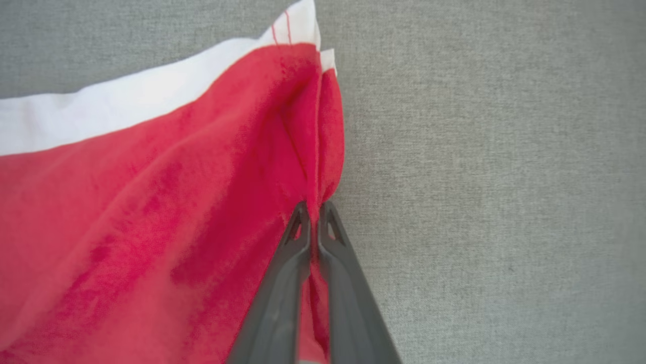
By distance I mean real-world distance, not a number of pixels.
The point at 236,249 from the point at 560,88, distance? approx 185 millimeters
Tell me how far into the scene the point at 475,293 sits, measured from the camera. It's roughly 127 millimeters from the lens.
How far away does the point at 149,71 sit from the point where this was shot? 120 millimeters, roughly.
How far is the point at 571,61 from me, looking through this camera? The camera is 125 millimeters from the point at 571,61.
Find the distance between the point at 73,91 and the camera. Roughly 120 millimeters.
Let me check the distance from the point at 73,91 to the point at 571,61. Best guess: 260 millimeters.
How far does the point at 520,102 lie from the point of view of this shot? I'd estimate 124 millimeters.
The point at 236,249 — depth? It's roughly 118 millimeters from the lens.
